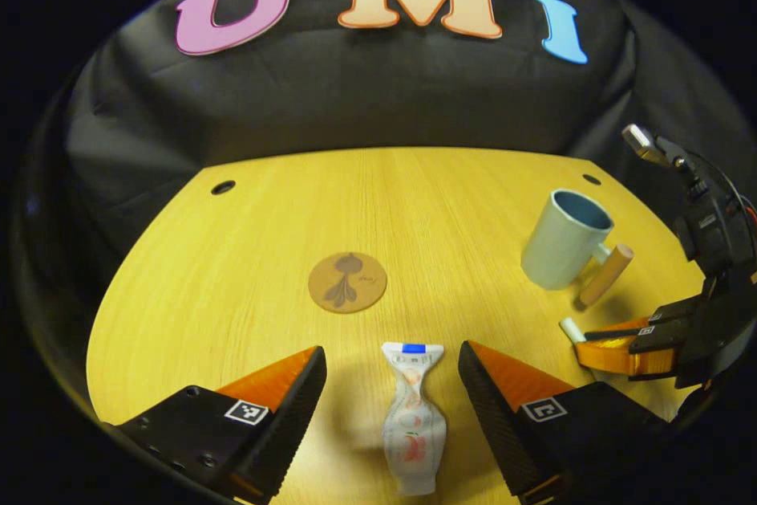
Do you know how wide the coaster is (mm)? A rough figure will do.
About 80 mm.
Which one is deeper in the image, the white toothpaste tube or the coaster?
The coaster.
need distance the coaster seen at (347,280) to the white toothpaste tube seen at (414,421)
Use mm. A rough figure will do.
About 164 mm.
